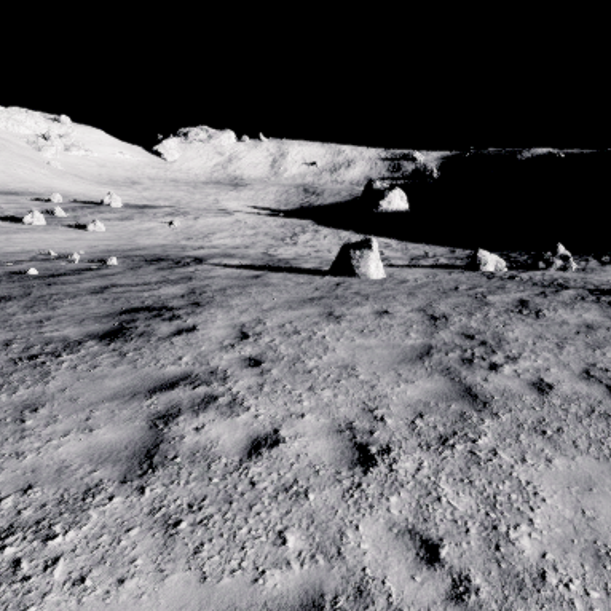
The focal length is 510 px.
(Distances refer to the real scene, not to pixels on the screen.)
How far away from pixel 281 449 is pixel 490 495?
6.74 feet

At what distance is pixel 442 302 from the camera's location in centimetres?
1208

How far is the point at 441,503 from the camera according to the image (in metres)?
4.75

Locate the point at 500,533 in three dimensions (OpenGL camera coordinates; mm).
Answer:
(1611, -1840, -4417)

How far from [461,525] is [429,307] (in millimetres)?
7465

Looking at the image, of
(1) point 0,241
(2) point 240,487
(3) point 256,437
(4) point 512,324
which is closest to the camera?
(2) point 240,487

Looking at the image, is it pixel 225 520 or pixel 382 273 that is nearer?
pixel 225 520

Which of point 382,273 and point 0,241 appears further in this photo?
point 0,241

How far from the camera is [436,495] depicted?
15.9 feet

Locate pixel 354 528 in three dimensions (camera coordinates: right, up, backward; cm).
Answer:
(41, -176, -438)

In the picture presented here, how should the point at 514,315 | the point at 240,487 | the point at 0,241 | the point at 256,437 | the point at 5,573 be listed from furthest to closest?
the point at 0,241 → the point at 514,315 → the point at 256,437 → the point at 240,487 → the point at 5,573

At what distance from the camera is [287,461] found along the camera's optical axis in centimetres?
528

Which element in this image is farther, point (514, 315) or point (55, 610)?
point (514, 315)

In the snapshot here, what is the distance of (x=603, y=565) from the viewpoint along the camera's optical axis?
412 cm

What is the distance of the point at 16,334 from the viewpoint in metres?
8.73

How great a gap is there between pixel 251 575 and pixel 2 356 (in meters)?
5.64

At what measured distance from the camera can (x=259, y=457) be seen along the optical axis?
17.5ft

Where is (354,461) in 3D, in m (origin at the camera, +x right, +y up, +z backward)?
(0.51, -1.52, -5.33)

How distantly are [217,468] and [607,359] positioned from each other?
21.9 feet

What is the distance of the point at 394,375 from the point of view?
7576 millimetres

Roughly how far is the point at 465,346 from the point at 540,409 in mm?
2404

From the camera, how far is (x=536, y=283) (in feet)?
51.3

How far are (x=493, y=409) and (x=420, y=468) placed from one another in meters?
1.82
